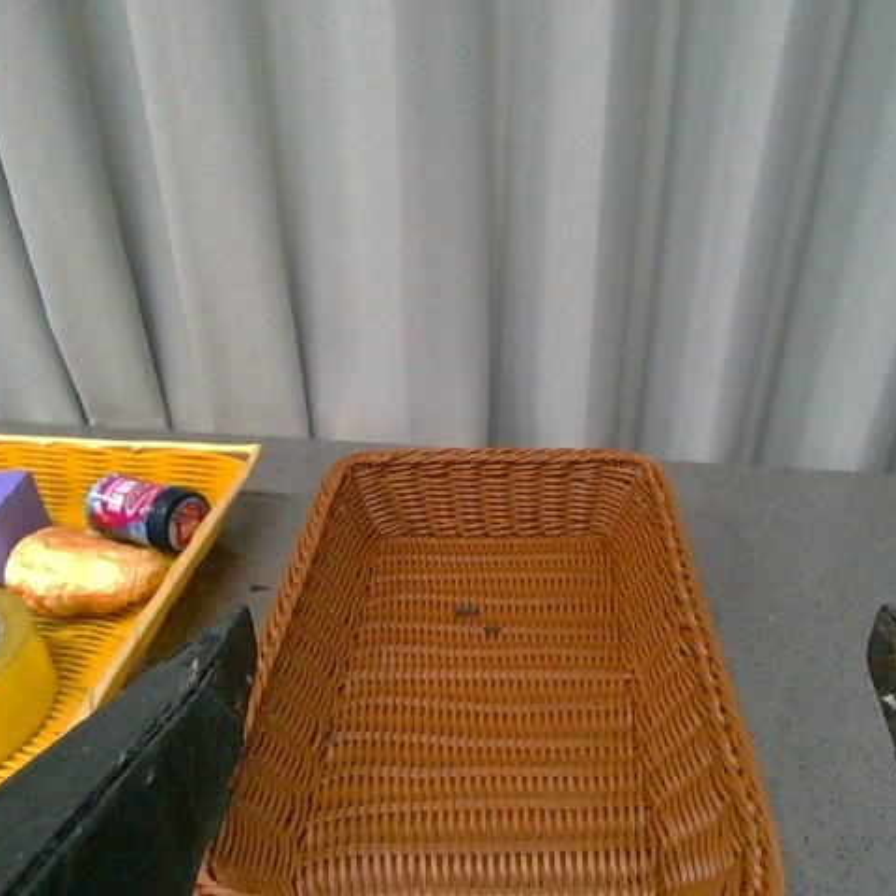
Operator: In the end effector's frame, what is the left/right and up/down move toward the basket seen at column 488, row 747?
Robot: Left 0.8 centimetres, down 26.9 centimetres.
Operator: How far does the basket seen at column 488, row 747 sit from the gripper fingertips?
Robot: 33.2 centimetres.
